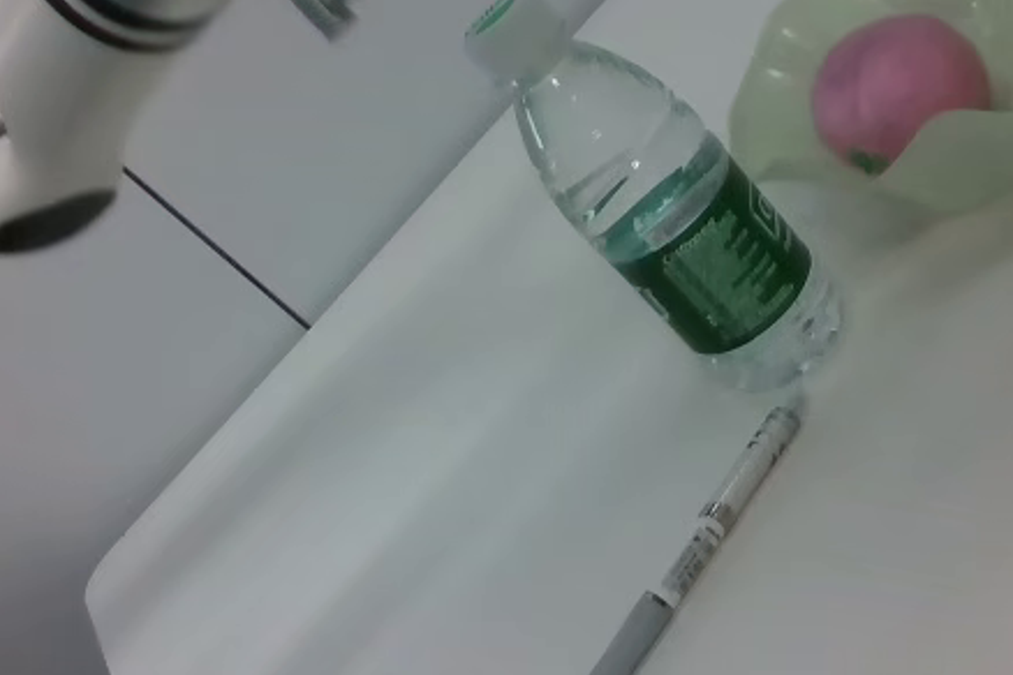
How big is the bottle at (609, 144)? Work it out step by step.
Actual size ≈ 18.0 cm
Opposite edges: (484, 15), (817, 359)
Size in pixels = √((817 − 484)² + (359 − 15)²) = 479 px
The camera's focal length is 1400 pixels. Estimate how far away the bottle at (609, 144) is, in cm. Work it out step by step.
Depth = focal length × actual size / size in pixels = 1400 × 18.0 / 479 = 52.6 cm
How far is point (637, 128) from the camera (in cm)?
48.7
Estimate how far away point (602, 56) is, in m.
0.492
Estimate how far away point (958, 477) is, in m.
0.443
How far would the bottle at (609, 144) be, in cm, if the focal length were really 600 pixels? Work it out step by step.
Depth = focal length × actual size / size in pixels = 600 × 18.0 / 479 = 22.5 cm
